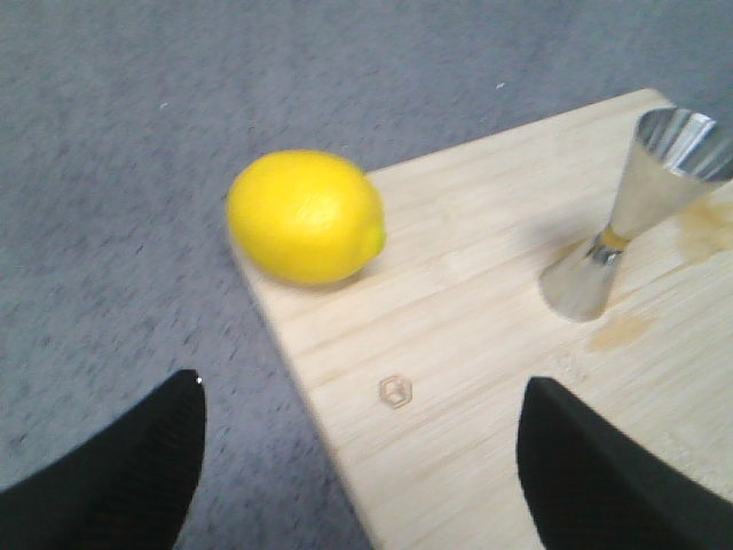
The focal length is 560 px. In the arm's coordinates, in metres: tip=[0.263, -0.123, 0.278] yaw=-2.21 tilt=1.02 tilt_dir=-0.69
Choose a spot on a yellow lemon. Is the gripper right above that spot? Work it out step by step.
Yellow lemon: pixel (304, 209)
Going straight down, the gripper lands: below the picture
Error right in the picture ≈ -0.020 m
Error up in the picture ≈ 0.134 m
Picture right, in the arm's axes = (cos(yaw), sin(yaw)) = (cos(-2.21), sin(-2.21)) = (-0.597, -0.803)
Picture up, in the arm's axes = (-sin(yaw), cos(yaw)) = (0.803, -0.597)
Move = error right × picture right + error up × picture up = -0.020 × (-0.597, -0.803) + 0.134 × (0.803, -0.597) = (0.120, -0.064) m
Goal = tip + move = (0.263, -0.123) + (0.120, -0.064) = (0.383, -0.187) m
Distance to move = √(0.120² + (-0.064)²) = 0.136 m
Lined up (within 0.02 m)? 0.136 ≥ 0.02, so no
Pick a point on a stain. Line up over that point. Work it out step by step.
Stain: pixel (622, 329)
Going straight down, the gripper lands: below the picture
Error right in the picture ≈ 0.164 m
Error up in the picture ≈ 0.121 m
Picture right, in the arm's axes = (cos(yaw), sin(yaw)) = (cos(-2.21), sin(-2.21)) = (-0.597, -0.803)
Picture up, in the arm's axes = (-sin(yaw), cos(yaw)) = (0.803, -0.597)
Move = error right × picture right + error up × picture up = 0.164 × (-0.597, -0.803) + 0.121 × (0.803, -0.597) = (-0.001, -0.204) m
Goal = tip + move = (0.263, -0.123) + (-0.001, -0.204) = (0.262, -0.327) m
Distance to move = √((-0.001)² + (-0.204)²) = 0.204 m
Lined up to begin with (within 0.02 m)? 0.204 ≥ 0.02, so no
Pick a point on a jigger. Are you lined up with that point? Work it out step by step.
Jigger: pixel (680, 154)
Going straight down, the gripper lands: below the picture
Error right in the picture ≈ 0.149 m
Error up in the picture ≈ 0.152 m
Picture right, in the arm's axes = (cos(yaw), sin(yaw)) = (cos(-2.21), sin(-2.21)) = (-0.597, -0.803)
Picture up, in the arm's axes = (-sin(yaw), cos(yaw)) = (0.803, -0.597)
Move = error right × picture right + error up × picture up = 0.149 × (-0.597, -0.803) + 0.152 × (0.803, -0.597) = (0.033, -0.210) m
Goal = tip + move = (0.263, -0.123) + (0.033, -0.210) = (0.296, -0.333) m
Distance to move = √(0.033² + (-0.210)²) = 0.213 m
Lined up (within 0.02 m)? 0.213 ≥ 0.02, so no
